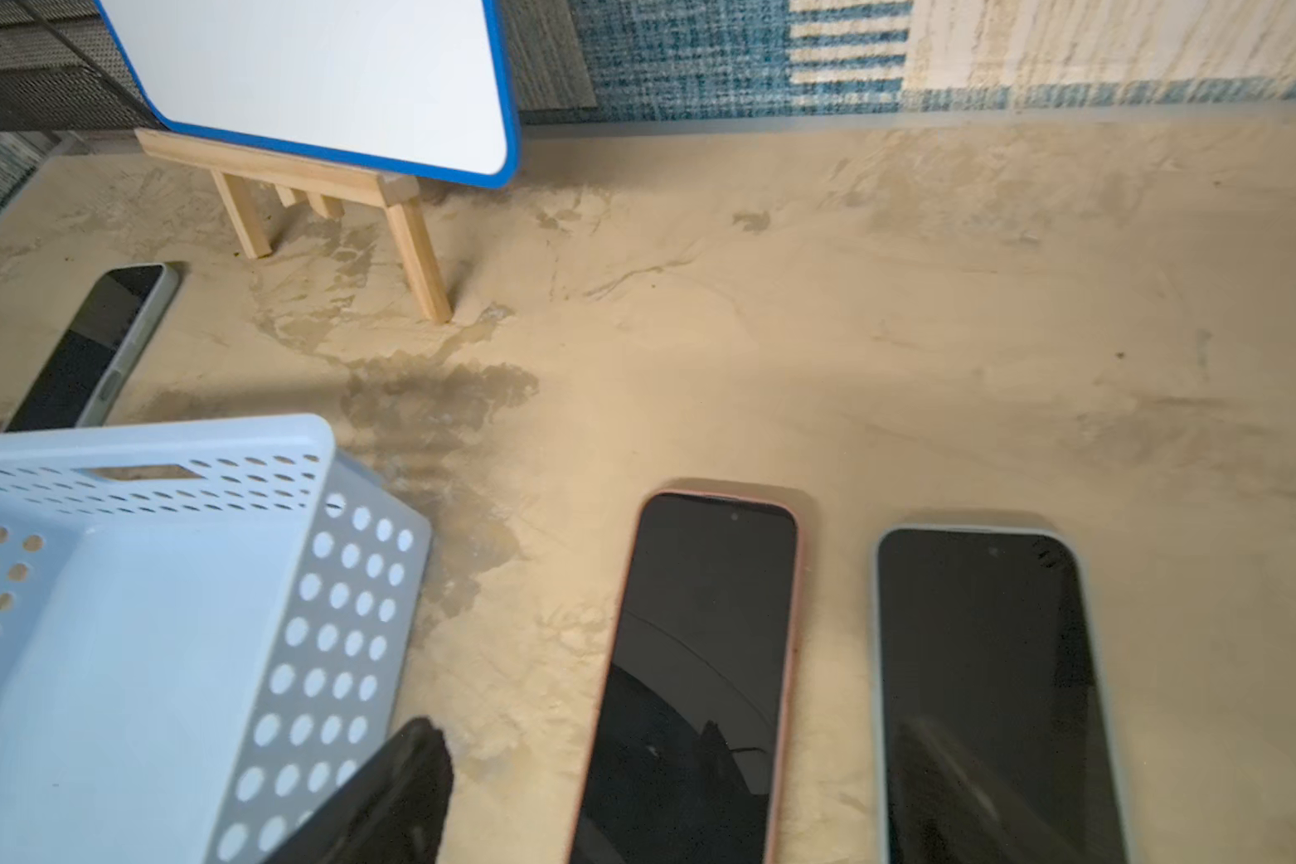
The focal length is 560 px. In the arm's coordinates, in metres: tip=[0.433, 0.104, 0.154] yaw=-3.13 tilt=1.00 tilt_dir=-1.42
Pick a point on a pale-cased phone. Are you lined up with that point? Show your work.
Pale-cased phone: at (993, 676)
Where the gripper would land if lowered vertically: (746, 771)
Offset right in the image ≈ 0.091 m
Offset up in the image ≈ 0.029 m
Image right, in the arm's axes = (cos(yaw), sin(yaw)) = (cos(-3.13), sin(-3.13)) = (-1.000, -0.012)
Image up, in the arm's axes = (-sin(yaw), cos(yaw)) = (0.012, -1.000)
Move = offset right × image right + offset up × image up = 0.091 × (-1.000, -0.012) + 0.029 × (0.012, -1.000) = (-0.091, -0.030) m
New position = tip + move = (0.433, 0.104) + (-0.091, -0.030) = (0.342, 0.074) m
Length of the move = √((-0.091)² + (-0.030)²) = 0.096 m
Lined up (within 0.02 m)? 0.096 ≥ 0.02, so no
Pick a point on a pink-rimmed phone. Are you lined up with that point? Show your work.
Pink-rimmed phone: at (692, 703)
Where the gripper would land if lowered vertically: (746, 771)
Offset right in the image ≈ -0.020 m
Offset up in the image ≈ 0.021 m
Image right, in the arm's axes = (cos(yaw), sin(yaw)) = (cos(-3.13), sin(-3.13)) = (-1.000, -0.012)
Image up, in the arm's axes = (-sin(yaw), cos(yaw)) = (0.012, -1.000)
Move = offset right × image right + offset up × image up = -0.020 × (-1.000, -0.012) + 0.021 × (0.012, -1.000) = (0.020, -0.021) m
New position = tip + move = (0.433, 0.104) + (0.020, -0.021) = (0.453, 0.083) m
Length of the move = √(0.020² + (-0.021)²) = 0.029 m
Lined up (within 0.02 m)? 0.029 ≥ 0.02, so no
